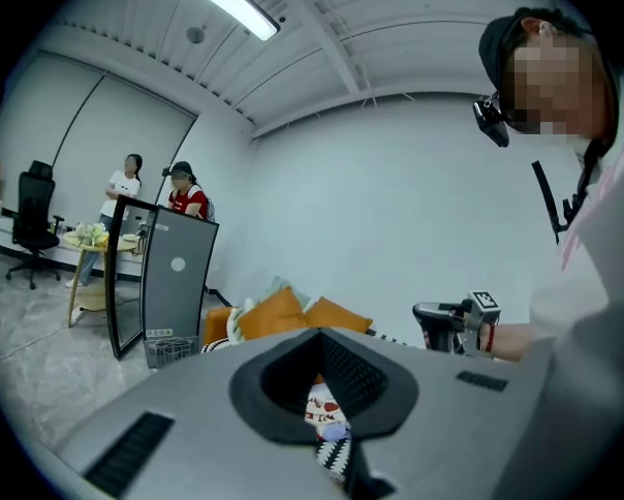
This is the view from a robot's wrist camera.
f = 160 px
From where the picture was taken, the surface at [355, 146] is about 115.7 centimetres away.
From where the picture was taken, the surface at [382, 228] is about 93.7 centimetres away.
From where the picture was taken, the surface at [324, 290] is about 107.6 centimetres away.
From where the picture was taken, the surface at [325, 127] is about 139.6 centimetres away.
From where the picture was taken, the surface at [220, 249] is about 209.8 centimetres away.
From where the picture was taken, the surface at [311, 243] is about 122.3 centimetres away.
